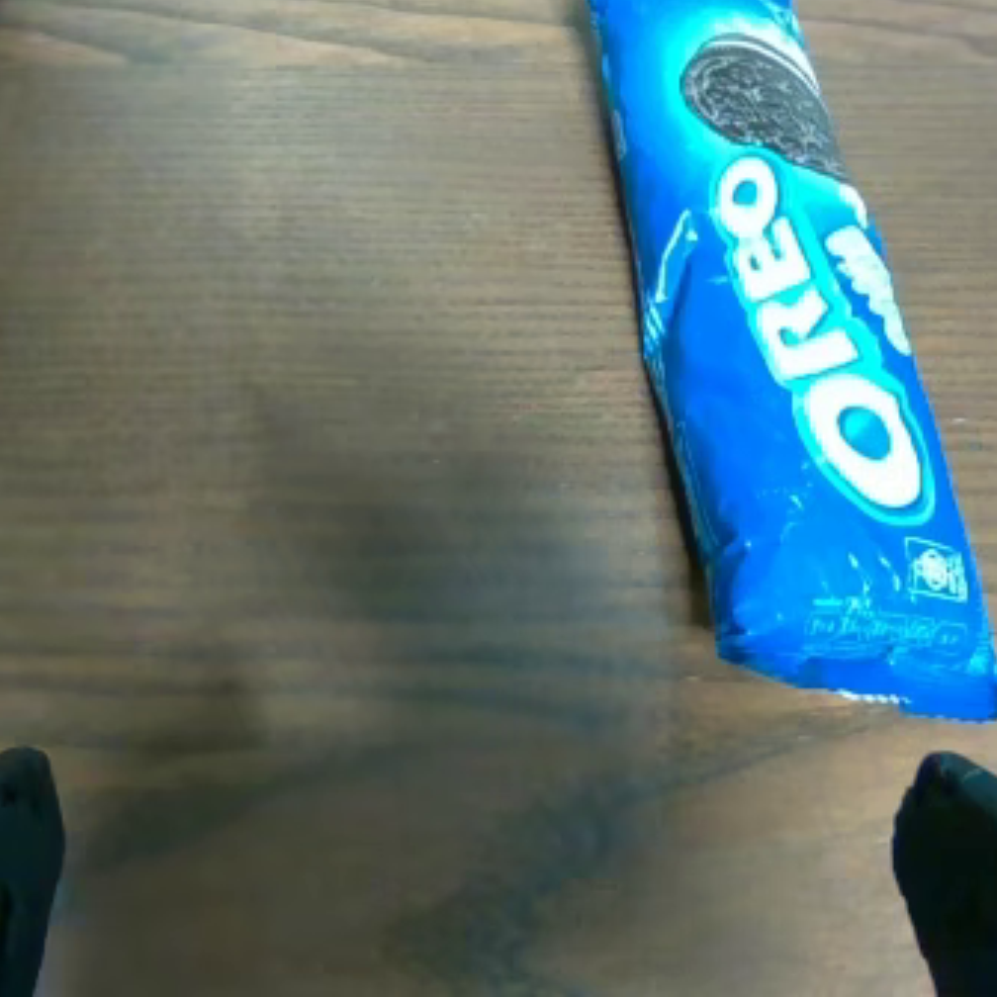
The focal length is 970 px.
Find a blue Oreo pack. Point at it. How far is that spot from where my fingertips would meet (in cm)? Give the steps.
Where the fingertips would meet: pixel (463, 805), depth ≈ 9.5 cm
Blue Oreo pack: pixel (805, 437), depth ≈ 18.1 cm
Forward = object depth - fingertip depth = 18.1 - 9.5 = 8.6 cm
Right of the fingertips ≈ 6.4 cm
Down from the fingertips ≈ -3.9 cm
Total distance = √(forward² + right² + down²) = √(8.6² + 6.4² + (-3.9)²) = 11.4 cm
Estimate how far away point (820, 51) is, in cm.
27.5
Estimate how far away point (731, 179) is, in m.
0.212
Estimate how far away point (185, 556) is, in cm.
19.1
